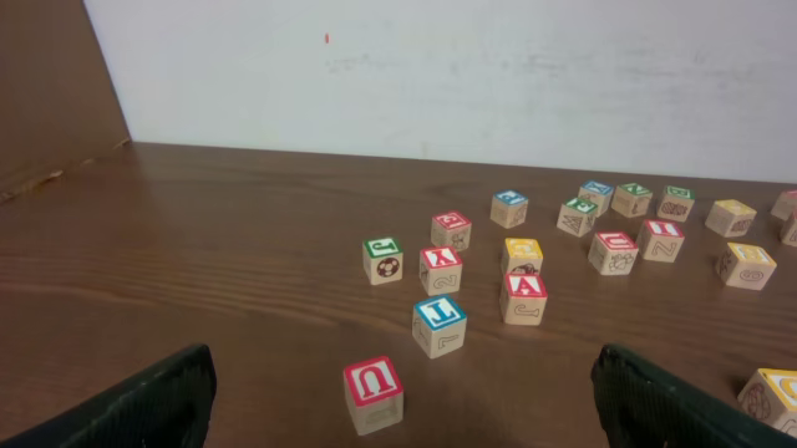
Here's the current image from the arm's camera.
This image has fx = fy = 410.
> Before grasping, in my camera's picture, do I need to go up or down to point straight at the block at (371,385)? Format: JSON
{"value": "down"}
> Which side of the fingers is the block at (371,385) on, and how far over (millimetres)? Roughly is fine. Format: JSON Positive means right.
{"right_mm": -17}
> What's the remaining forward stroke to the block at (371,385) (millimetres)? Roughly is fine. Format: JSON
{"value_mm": 106}
